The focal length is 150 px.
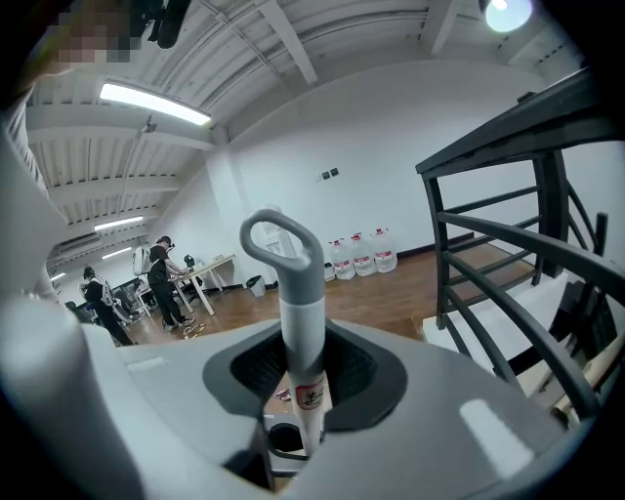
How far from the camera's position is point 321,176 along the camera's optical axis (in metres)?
1.885

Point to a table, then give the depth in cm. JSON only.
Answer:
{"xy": [211, 266], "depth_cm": 224.7}

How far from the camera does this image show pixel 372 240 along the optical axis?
1770 mm

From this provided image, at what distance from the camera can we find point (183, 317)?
1856 millimetres

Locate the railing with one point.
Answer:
[508, 243]

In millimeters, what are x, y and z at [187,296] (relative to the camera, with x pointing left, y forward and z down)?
(3151, 3059, 1282)

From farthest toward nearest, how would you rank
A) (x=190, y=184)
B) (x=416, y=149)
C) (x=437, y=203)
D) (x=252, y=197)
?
1. (x=190, y=184)
2. (x=252, y=197)
3. (x=416, y=149)
4. (x=437, y=203)

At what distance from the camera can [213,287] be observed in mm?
3279

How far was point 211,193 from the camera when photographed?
248.2 cm

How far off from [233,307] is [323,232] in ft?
6.106

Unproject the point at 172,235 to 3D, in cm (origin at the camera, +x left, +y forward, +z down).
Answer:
(391.5, 332.0, -31.1)

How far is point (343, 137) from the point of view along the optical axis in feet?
5.356

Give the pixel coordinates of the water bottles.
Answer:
(361, 255)

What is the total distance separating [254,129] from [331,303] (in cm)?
273.0

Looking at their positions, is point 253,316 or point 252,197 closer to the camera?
point 253,316

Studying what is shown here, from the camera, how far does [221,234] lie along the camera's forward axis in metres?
2.675

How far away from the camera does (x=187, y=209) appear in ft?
9.267

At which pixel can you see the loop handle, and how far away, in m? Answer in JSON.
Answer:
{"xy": [283, 243], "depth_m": 2.119}

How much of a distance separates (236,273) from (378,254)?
103.72 inches

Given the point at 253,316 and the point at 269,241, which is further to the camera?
the point at 269,241

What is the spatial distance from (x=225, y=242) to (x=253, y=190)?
1220mm
